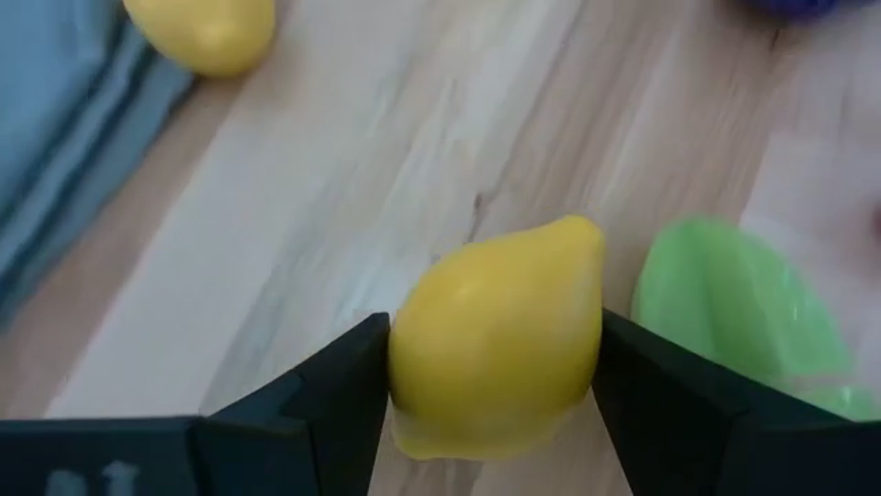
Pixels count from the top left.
How far off is the yellow toy lemon at 493,342 from the hand's fingertips? (Unit: millimetres) Digits only. Answer: 28
